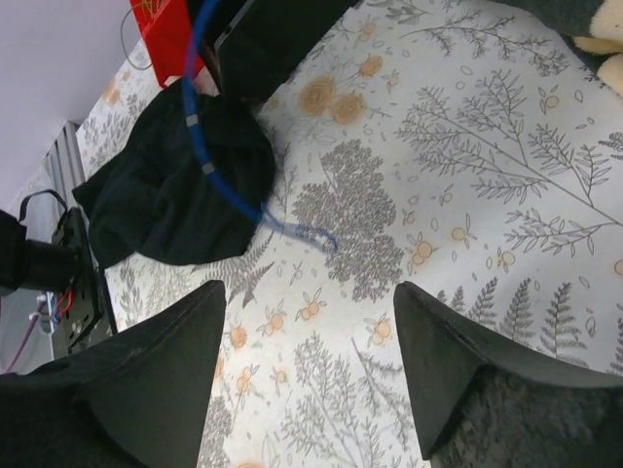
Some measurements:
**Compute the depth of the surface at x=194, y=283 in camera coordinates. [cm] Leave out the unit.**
41.2

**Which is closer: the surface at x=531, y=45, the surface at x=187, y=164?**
surface at x=531, y=45

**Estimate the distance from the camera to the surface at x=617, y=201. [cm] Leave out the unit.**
22.2

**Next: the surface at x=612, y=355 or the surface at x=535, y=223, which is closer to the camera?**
surface at x=612, y=355

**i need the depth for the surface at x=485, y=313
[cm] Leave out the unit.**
24.8

